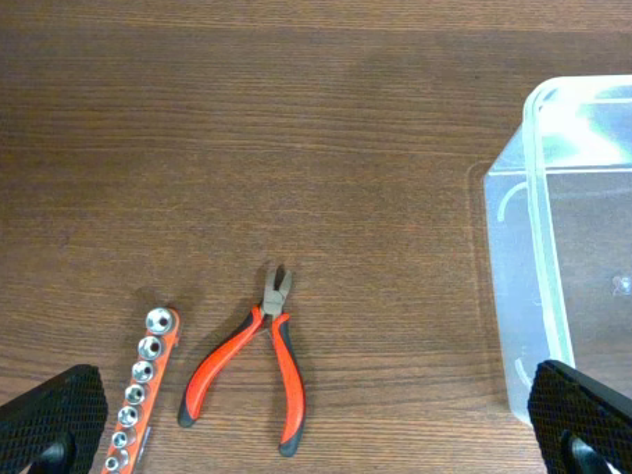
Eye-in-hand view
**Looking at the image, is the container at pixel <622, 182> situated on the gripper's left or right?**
Right

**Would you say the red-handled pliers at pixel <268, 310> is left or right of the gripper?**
Left

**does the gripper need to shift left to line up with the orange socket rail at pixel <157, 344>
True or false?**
True

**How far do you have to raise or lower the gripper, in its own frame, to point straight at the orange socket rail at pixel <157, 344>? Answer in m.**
0.110 meters down

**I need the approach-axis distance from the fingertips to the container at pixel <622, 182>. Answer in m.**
Approx. 0.224 meters

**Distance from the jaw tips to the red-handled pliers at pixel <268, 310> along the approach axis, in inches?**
Approx. 6.3 inches

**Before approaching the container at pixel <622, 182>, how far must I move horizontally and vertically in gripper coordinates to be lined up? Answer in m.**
0.211 meters right / 0.037 meters down

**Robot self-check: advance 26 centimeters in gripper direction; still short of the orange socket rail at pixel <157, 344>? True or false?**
False

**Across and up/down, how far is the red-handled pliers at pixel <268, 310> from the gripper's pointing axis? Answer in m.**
0.032 meters left / 0.099 meters down

